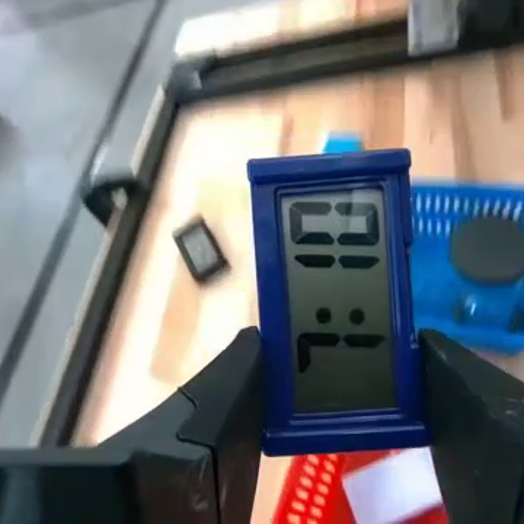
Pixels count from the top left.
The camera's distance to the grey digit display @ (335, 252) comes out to 0.098 metres.
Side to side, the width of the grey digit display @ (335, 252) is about 0.021 metres.
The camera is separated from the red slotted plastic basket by 0.284 metres.
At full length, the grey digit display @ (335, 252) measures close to 0.045 metres.
